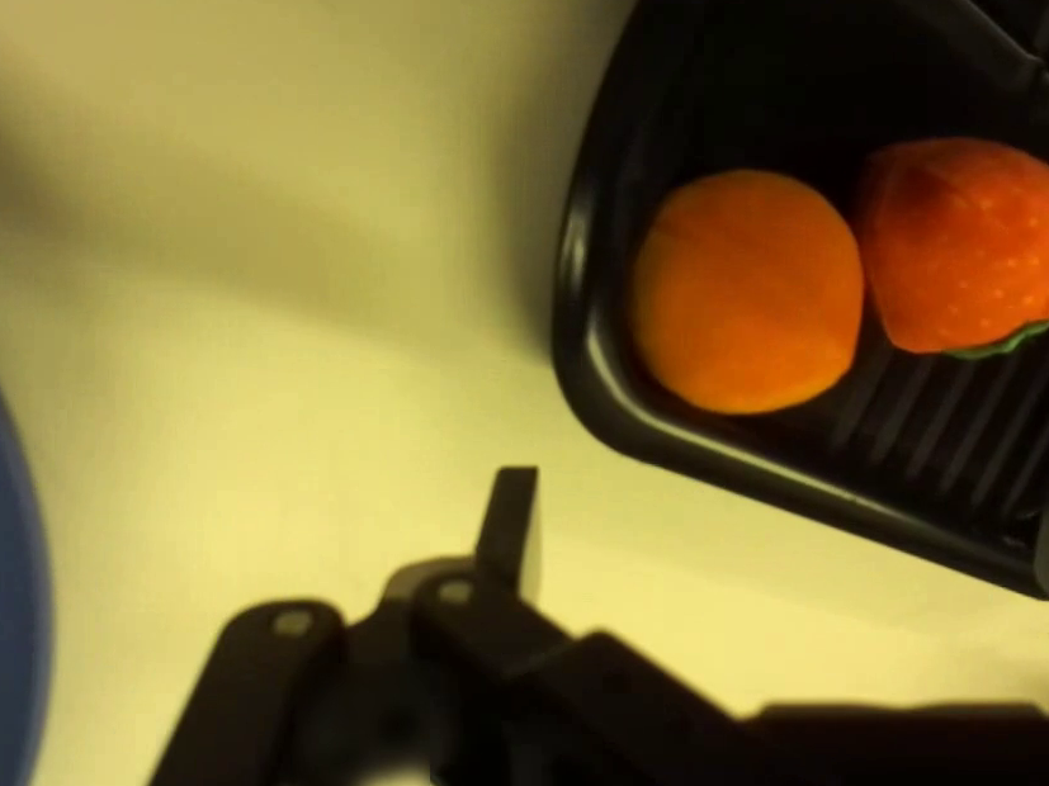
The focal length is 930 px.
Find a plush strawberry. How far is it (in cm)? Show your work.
Pixel: (970, 245)
Edge pixels: (951, 137), (983, 348)
Span in pixels = √((983 - 951)² + (348 - 137)²) = 213 px
Real span ≈ 5.1 cm
Depth = focal length × real span / span in pixels = 930 × 5.1 / 213 = 22.3 cm
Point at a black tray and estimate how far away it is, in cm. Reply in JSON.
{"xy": [1009, 430], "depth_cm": 30.2}
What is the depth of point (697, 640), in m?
0.27
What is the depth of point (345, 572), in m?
0.21
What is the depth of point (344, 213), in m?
0.19
